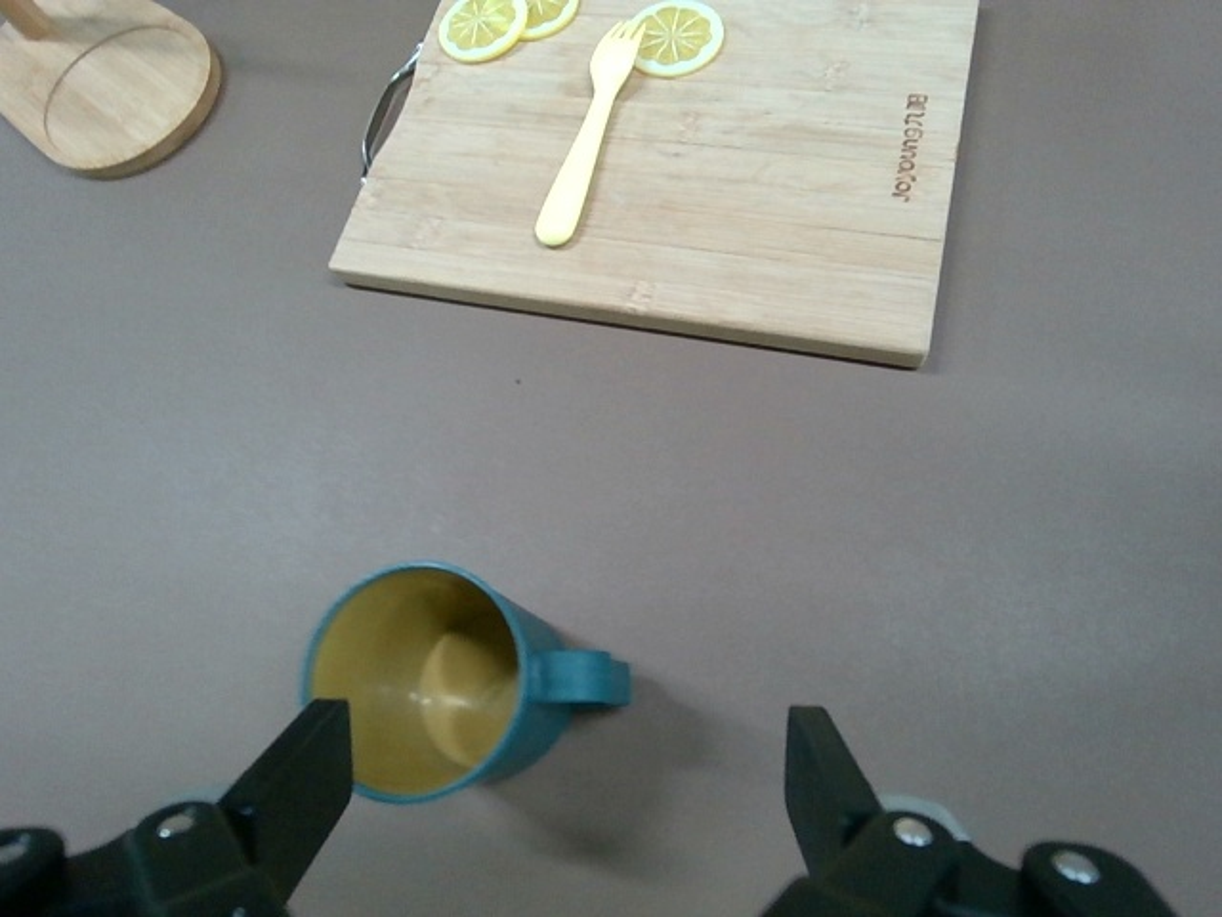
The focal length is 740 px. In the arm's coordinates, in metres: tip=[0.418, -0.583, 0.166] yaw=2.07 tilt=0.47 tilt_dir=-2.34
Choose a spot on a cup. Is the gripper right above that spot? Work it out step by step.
Cup: pixel (461, 686)
Going straight down, the gripper lands at: (657, 744)
Offset right in the image ≈ -0.090 m
Offset up in the image ≈ 0.027 m
Image right, in the arm's axes = (cos(yaw), sin(yaw)) = (cos(2.07), sin(2.07)) = (-0.479, 0.878)
Image up, in the arm's axes = (-sin(yaw), cos(yaw)) = (-0.878, -0.479)
Move = offset right · image right + offset up · image up = -0.090 · (-0.479, 0.878) + 0.027 · (-0.878, -0.479) = (0.019, -0.092) m
New position = tip + move = (0.418, -0.583) + (0.019, -0.092) = (0.437, -0.675) m
Distance to move = √(0.019² + (-0.092)²) = 0.094 m
Lined up (within 0.02 m)? 0.094 ≥ 0.02, so no
